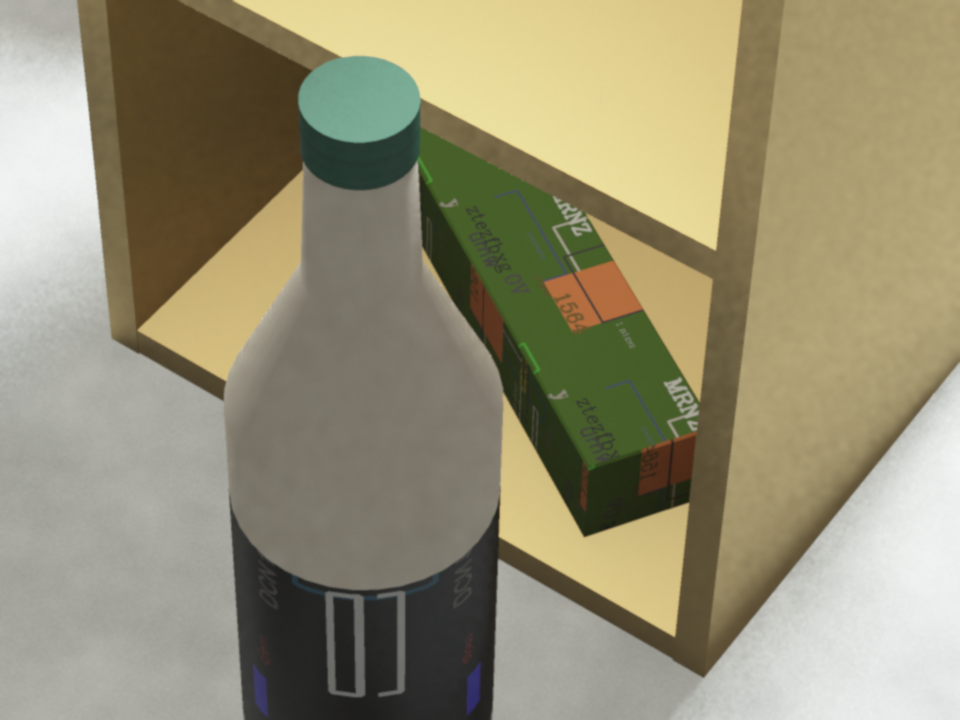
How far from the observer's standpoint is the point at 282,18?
0.99 meters

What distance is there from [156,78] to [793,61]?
0.28 meters

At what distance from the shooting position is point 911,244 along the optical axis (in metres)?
1.05

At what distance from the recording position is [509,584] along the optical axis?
3.601ft

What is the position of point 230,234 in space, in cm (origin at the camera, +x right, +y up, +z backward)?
(-8.8, 4.4, -117.6)

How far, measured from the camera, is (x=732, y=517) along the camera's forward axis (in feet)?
3.34

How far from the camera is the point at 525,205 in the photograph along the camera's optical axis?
114.1cm

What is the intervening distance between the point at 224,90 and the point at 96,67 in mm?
74

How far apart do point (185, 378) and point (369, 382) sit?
11.63 inches

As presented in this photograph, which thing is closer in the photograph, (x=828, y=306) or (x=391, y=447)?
(x=391, y=447)

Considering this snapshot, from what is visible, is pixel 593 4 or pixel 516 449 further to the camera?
pixel 516 449

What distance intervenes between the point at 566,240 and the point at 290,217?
0.11m

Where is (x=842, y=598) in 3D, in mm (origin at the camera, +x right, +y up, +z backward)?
(119, -78, -1096)

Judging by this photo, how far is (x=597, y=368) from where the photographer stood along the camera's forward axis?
1.09m

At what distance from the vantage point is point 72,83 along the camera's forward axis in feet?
4.08

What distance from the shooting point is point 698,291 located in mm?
1166

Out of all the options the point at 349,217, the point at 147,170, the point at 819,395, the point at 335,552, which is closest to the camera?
the point at 349,217
